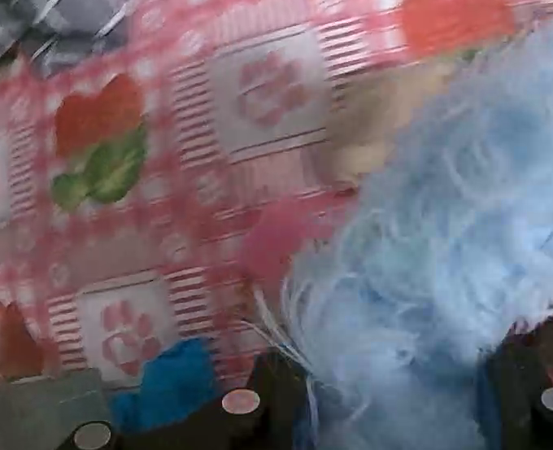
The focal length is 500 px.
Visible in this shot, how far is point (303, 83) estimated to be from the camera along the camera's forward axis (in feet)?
1.095

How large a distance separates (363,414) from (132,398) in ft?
0.809

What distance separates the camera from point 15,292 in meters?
0.367

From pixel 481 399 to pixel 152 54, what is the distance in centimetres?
35.1

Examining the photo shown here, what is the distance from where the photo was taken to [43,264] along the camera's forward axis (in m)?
0.363

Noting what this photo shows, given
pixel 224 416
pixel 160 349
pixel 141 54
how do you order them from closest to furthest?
1. pixel 224 416
2. pixel 160 349
3. pixel 141 54

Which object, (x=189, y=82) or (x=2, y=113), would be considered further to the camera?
(x=2, y=113)

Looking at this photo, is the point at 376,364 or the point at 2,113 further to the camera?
the point at 2,113

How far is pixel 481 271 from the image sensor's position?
0.093m

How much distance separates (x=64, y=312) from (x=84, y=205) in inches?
3.19

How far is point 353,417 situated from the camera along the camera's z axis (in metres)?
0.099

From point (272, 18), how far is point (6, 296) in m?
0.306

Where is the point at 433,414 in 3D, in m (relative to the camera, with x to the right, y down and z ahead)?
(0.031, 0.040, 0.095)

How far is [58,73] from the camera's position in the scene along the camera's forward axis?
1.259 feet

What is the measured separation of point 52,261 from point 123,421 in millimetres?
138

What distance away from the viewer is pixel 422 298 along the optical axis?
3.78 inches

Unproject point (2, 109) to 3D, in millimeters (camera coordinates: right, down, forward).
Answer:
(-253, -94, 396)

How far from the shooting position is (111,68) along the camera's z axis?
37.2cm

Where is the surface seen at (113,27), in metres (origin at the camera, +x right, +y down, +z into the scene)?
(-0.128, -0.140, 0.339)

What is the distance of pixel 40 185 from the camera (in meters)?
0.373

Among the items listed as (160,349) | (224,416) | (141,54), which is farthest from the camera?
(141,54)

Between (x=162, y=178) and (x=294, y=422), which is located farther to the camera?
(x=162, y=178)

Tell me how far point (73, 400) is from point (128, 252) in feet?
0.396
